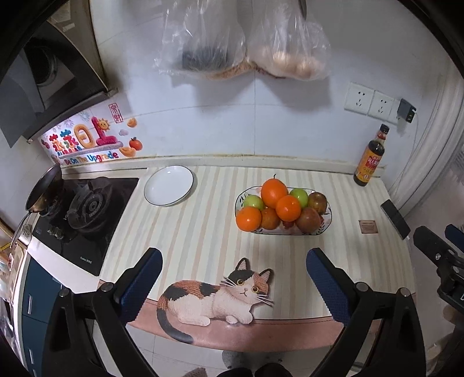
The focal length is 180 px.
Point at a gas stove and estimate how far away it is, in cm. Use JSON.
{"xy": [86, 209], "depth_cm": 52.4}
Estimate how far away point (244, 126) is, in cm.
50.6
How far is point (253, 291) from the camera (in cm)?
37.0
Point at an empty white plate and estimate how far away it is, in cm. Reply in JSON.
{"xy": [169, 185], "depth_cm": 58.2}
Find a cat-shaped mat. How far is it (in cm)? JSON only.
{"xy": [214, 295], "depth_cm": 36.9}
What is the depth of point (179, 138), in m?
0.562
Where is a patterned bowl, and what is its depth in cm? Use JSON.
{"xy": [326, 223], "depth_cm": 43.9}
